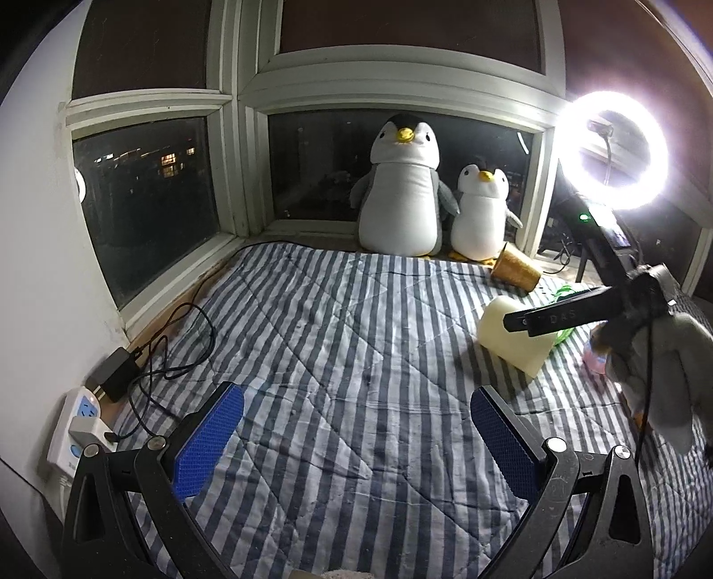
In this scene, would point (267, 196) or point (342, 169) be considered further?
point (267, 196)

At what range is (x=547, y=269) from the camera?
1.832ft

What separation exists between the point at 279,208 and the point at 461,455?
0.704 metres

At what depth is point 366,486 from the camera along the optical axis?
0.198 m

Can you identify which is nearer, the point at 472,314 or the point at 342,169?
the point at 472,314

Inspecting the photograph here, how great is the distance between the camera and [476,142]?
1.672ft

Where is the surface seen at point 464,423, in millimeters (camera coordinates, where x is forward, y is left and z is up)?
(249, -109, -123)

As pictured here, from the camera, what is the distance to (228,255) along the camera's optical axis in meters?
0.587

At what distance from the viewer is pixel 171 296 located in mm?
435

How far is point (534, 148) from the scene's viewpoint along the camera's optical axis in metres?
0.468

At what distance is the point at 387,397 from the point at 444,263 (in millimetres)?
323

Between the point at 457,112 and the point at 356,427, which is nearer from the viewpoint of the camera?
the point at 356,427

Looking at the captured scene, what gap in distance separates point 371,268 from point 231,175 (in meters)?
0.423

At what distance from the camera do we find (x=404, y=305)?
1.364ft

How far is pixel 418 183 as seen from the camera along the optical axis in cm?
47.1

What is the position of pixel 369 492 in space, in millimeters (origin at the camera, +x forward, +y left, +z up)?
(193, -9, -160)

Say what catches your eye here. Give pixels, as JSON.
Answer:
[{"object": "cup", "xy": [512, 338]}, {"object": "ring light", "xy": [614, 151]}, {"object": "power strip", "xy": [75, 427]}]

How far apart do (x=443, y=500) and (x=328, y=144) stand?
695 mm
